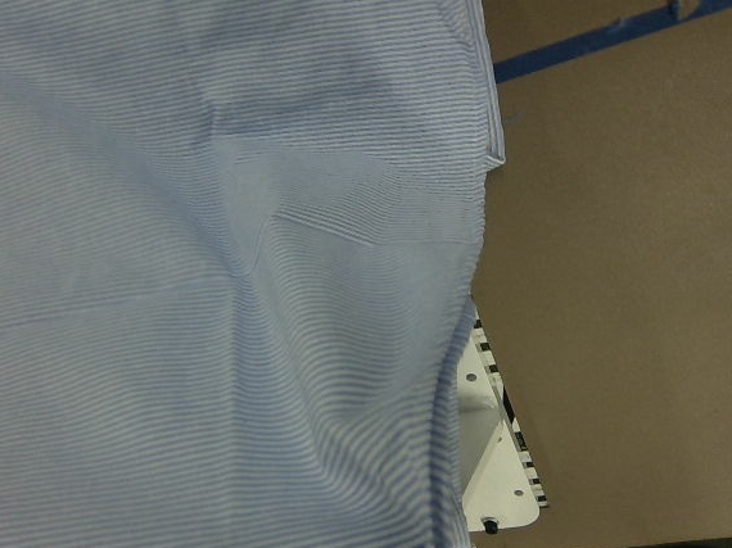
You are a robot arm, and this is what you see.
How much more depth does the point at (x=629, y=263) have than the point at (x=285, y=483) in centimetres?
Approximately 15.0 centimeters.
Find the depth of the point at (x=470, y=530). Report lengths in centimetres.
Somewhere near 48.8 centimeters.
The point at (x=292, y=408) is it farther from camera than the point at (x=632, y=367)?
no
